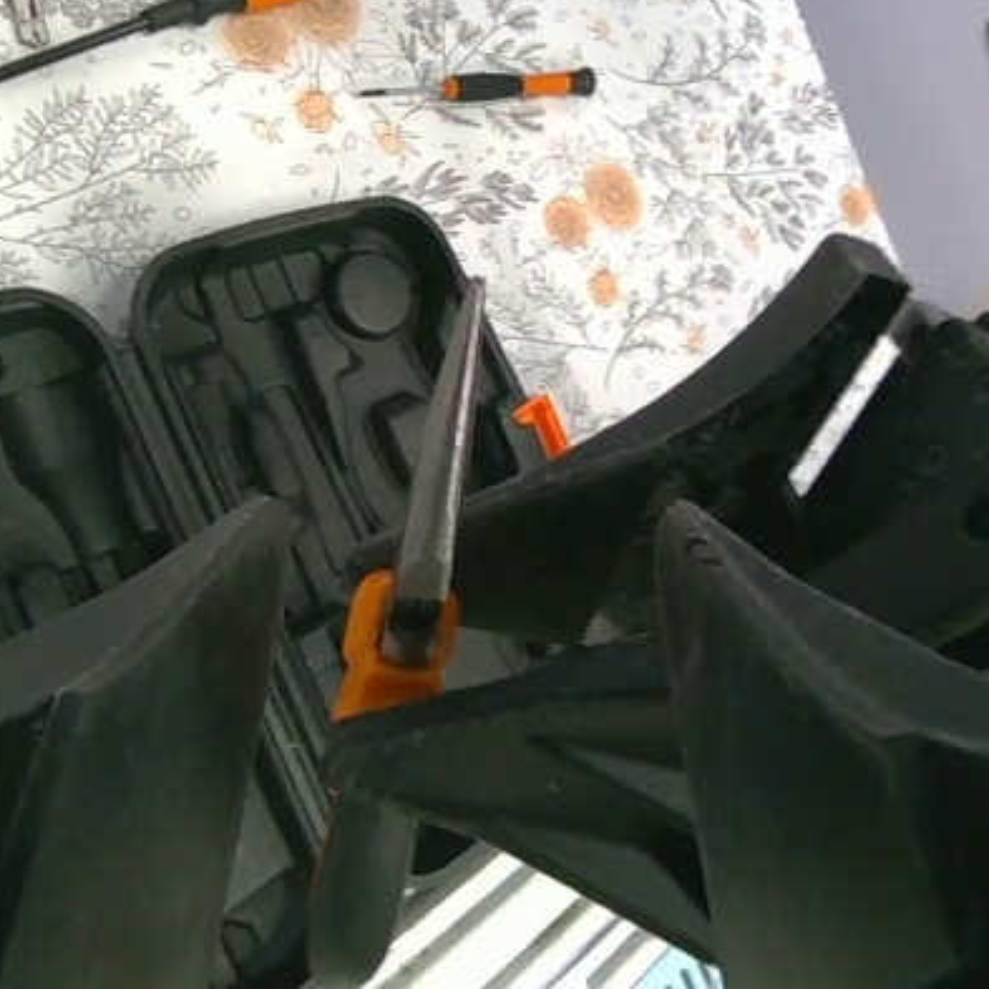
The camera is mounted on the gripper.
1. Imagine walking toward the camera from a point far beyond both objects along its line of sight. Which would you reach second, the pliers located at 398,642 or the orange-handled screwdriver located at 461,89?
The pliers.
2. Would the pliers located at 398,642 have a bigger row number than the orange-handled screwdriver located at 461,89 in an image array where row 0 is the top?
Yes.
